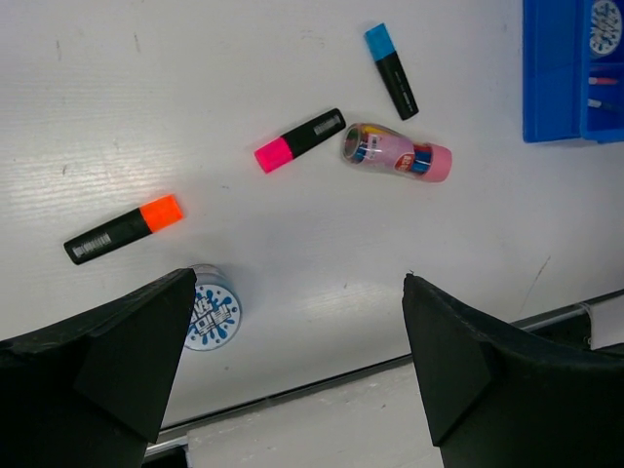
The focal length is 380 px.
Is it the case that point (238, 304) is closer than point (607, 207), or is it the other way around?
point (238, 304)

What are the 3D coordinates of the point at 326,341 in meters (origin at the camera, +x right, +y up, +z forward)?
(0.017, -0.123, 0.452)

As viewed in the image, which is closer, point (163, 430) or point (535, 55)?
point (163, 430)

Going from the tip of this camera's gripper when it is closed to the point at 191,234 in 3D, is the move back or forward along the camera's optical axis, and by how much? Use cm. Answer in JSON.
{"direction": "forward", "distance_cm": 23.6}

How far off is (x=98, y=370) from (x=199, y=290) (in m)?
0.248

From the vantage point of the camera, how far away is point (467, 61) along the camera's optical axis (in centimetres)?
47.0

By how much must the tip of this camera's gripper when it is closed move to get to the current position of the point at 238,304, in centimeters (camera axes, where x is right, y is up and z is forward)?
(-5.9, -4.3, 19.2)

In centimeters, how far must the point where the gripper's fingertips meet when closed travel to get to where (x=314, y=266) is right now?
28.6

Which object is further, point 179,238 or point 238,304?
point 179,238

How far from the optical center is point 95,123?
345mm

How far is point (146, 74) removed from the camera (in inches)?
13.93

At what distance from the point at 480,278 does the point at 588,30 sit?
31.1 cm

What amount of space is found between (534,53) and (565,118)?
0.320 feet

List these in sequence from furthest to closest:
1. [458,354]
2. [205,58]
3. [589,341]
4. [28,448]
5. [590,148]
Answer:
[589,341], [590,148], [205,58], [458,354], [28,448]

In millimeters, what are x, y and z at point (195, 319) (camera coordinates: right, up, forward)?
(-100, -71, 329)

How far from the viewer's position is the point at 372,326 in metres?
0.471

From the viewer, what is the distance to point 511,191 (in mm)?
519

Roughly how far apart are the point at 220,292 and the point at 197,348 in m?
0.053

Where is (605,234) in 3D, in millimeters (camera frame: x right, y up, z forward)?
(463, 5, 595)

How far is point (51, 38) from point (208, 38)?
133mm

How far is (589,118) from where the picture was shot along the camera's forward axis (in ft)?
1.781

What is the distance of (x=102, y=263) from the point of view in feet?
1.184

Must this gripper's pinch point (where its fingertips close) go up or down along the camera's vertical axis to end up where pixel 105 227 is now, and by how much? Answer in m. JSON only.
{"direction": "up", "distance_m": 0.026}

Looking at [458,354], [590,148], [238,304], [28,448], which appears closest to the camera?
[28,448]

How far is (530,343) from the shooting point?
79 millimetres

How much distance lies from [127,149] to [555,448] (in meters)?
0.382

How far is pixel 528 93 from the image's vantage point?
497 mm
